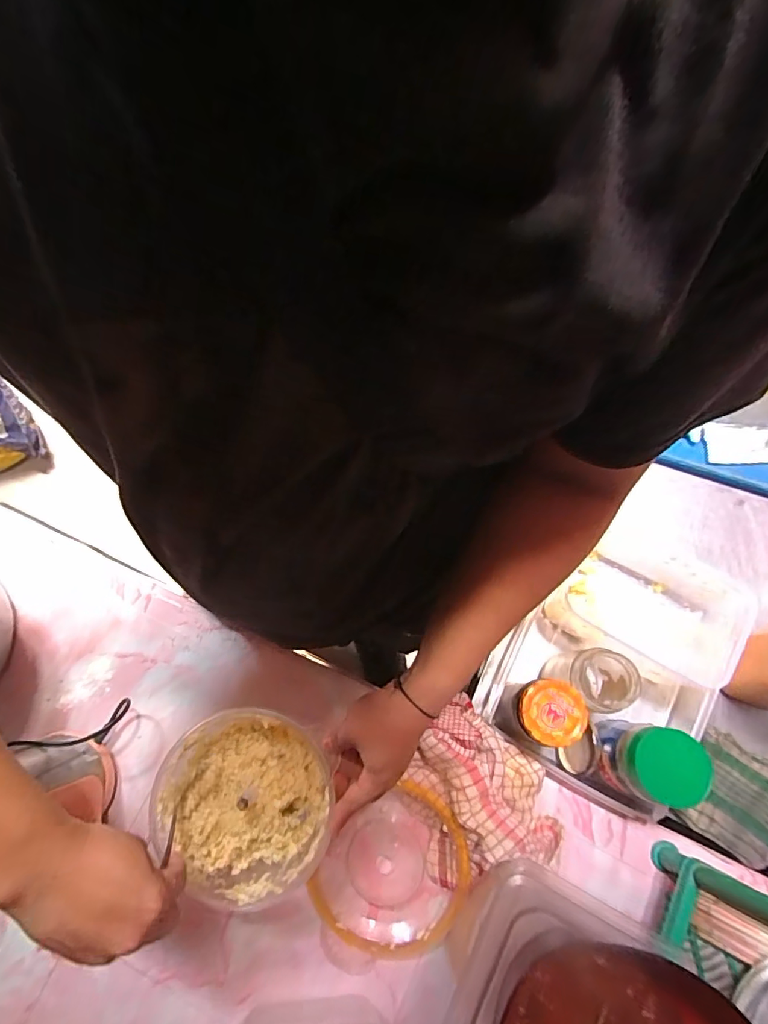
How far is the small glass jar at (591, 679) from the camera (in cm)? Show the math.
Edges: (555, 653), (633, 704)
True span ≈ 10.5 cm
Apparent span = √((633 - 555)² + (704 - 653)²) = 93 px
Focal length ≈ 480 px
Depth = focal length × true span / apparent span = 480 × 10.5 / 93 = 54.2 cm
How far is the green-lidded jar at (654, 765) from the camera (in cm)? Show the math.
Edges: (596, 767), (713, 767)
True span ≈ 12.5 cm
Apparent span = 713 - 596 = 117 px
Depth = focal length × true span / apparent span = 480 × 12.5 / 117 = 51.3 cm
